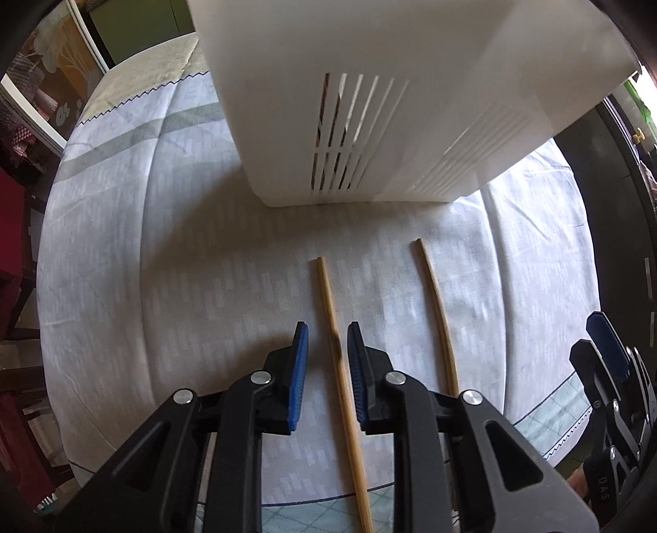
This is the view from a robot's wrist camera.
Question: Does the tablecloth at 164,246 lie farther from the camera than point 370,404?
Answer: yes

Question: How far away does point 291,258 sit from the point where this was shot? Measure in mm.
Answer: Estimated at 139 millimeters.

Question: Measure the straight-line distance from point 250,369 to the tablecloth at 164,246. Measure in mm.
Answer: Close to 90 millimeters.

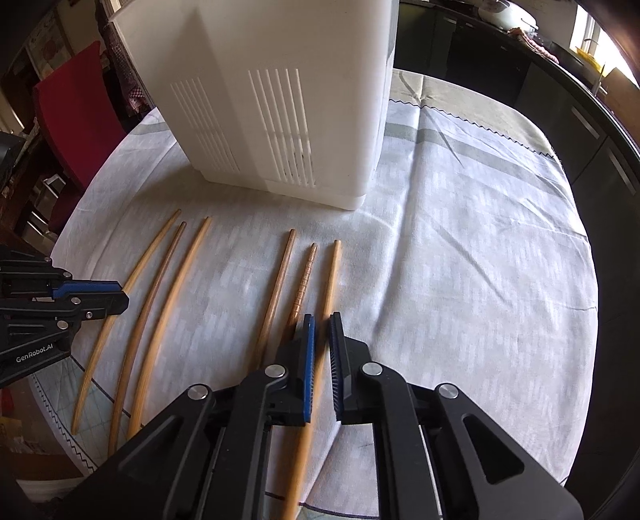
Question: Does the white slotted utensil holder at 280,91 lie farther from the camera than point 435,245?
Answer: no

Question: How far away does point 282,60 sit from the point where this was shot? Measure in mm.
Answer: Estimated at 70 millimeters.

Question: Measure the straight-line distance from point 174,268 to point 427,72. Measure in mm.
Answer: Close to 1862 millimeters.

